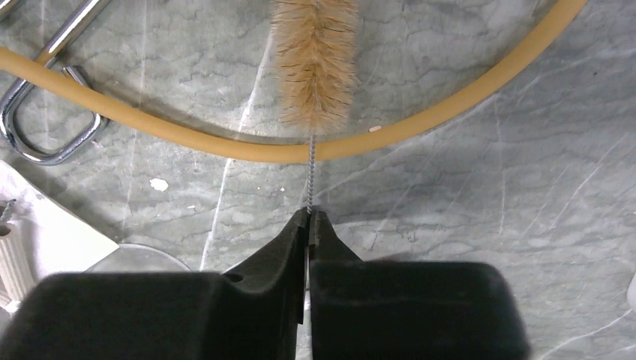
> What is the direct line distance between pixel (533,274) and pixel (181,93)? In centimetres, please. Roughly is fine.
Around 19 centimetres
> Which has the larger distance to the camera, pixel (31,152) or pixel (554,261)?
Pixel (554,261)
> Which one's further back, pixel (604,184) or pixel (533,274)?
Pixel (533,274)
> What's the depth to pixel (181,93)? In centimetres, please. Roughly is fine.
Around 12 centimetres
